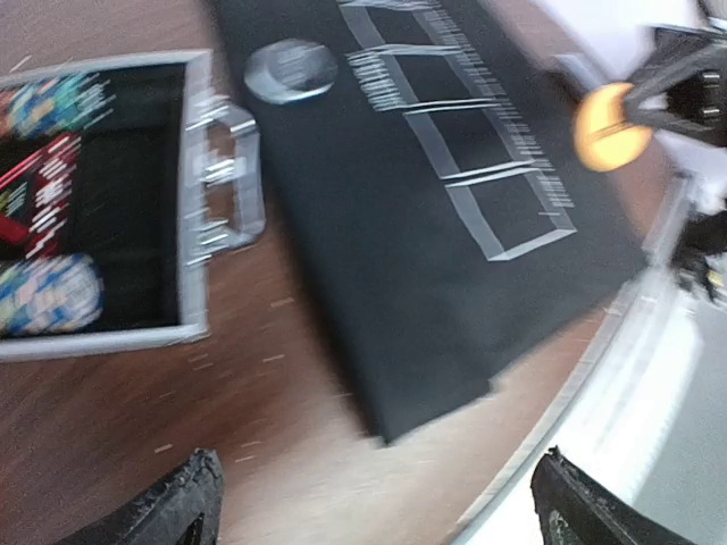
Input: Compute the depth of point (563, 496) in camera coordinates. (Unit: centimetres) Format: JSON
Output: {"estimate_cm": 7.2}
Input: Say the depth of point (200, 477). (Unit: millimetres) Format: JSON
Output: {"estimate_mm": 80}
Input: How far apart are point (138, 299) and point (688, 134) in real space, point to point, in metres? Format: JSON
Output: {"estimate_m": 0.332}
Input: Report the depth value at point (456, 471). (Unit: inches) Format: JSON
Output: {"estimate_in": 9.1}
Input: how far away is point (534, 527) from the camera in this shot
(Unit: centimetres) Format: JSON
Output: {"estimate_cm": 23.4}
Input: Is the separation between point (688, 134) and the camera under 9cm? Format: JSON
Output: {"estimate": false}
